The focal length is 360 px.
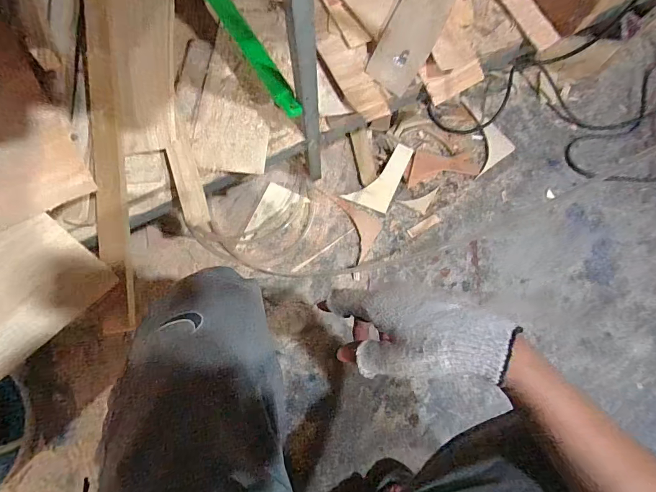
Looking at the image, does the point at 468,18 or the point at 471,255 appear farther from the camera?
the point at 471,255

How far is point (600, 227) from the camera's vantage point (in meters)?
0.703

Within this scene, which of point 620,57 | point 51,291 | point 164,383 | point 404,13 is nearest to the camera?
point 164,383

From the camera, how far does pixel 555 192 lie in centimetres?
71.9

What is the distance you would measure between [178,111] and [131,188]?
0.438 ft

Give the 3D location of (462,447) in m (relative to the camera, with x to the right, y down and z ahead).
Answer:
(0.128, 0.193, 0.350)

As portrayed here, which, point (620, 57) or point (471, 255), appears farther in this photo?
point (620, 57)

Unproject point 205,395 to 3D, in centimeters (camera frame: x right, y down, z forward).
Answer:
(-10.5, 12.7, 30.9)

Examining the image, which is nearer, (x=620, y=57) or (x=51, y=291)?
(x=51, y=291)

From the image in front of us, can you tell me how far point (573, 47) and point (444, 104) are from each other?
0.275 metres

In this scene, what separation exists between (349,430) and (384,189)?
443 millimetres

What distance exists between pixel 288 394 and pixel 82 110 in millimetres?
544

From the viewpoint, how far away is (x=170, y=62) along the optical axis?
524 millimetres

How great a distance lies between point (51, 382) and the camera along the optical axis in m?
0.628

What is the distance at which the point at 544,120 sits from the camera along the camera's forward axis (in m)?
0.774

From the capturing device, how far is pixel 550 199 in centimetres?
71.9

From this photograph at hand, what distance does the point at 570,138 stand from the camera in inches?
30.11

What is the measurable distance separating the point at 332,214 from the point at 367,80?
25.7cm

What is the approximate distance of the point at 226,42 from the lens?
566 mm

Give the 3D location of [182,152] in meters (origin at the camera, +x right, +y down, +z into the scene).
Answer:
(-0.206, -0.132, 0.506)

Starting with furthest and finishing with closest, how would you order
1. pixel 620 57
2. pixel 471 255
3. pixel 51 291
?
pixel 620 57, pixel 471 255, pixel 51 291

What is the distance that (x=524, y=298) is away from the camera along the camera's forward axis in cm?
68.2

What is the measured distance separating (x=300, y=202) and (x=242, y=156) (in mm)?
198
